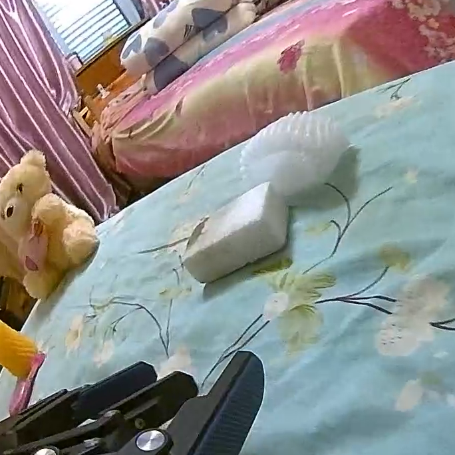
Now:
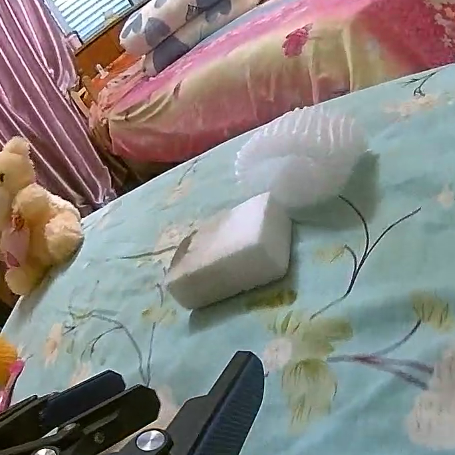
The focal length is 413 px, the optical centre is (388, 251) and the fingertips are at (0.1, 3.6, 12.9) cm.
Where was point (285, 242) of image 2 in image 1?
[283, 222]
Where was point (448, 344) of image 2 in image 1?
[407, 281]
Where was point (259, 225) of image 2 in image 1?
[261, 207]
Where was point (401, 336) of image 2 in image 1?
[372, 279]
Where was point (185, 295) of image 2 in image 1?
[200, 270]
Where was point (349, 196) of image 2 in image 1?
[335, 182]
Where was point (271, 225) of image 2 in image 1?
[271, 209]
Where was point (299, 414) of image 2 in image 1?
[293, 346]
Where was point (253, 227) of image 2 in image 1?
[256, 209]
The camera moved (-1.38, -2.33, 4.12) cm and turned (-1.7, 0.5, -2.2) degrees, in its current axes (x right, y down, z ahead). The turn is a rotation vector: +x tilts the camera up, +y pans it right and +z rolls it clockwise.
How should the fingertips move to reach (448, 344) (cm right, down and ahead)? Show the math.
Same point in image 1: (407, 281)
Lens distortion: small
Without the rotation = (407, 281) rotated by (1.7, -0.5, 2.2) degrees = (402, 269)
Shift in y = 269 − 344 = -75 px
Pixels from centre = 269 − 251 = 18 px
Depth = (focal length × move down − pixels from centre × move ahead) ÷ shift = (413 × (-2.33) − 18 × 4.12) ÷ (-75) = (-962.29 − 74.16) ÷ (-75) = -1036.45 ÷ (-75) = 13.8 cm
Right of the camera = (x − centre x) × depth ÷ focal length = (448 − 388) × 13.8 ÷ 413 = 2.0 cm
Down from the camera = (y − centre y) × depth ÷ focal length = (344 − 251) × 13.8 ÷ 413 = 3.1 cm
From the fingertips = (right, down, depth) − fingertips = (2.0, 3.1, 13.8) − (0.1, 3.6, 12.9) = (1.9, -0.5, 0.9) cm
Is that point where the fingertips would close? maybe
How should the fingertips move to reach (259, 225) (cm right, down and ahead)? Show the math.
Same point in image 1: (261, 207)
Lens distortion: small
Without the rotation = (261, 207) rotated by (1.7, -0.5, 2.2) degrees = (259, 189)
Shift in y = 189 − 225 = -36 px
Pixels from centre = 189 − 251 = -62 px
Depth = (focal length × move down − pixels from centre × move ahead) ÷ shift = (413 × (-2.33) − (-62) × 4.12) ÷ (-36) = (-962.29 − (-255.44)) ÷ (-36) = -706.85 ÷ (-36) = 19.6 cm
Right of the camera ≈ -6.4 cm
Down from the camera ≈ -1.3 cm
From the fingertips = (right, down, depth) − fingertips = (-6.4, -1.3, 19.6) − (0.1, 3.6, 12.9) = (-6.5, -4.9, 6.7) cm
Is that point where the fingertips would close? no
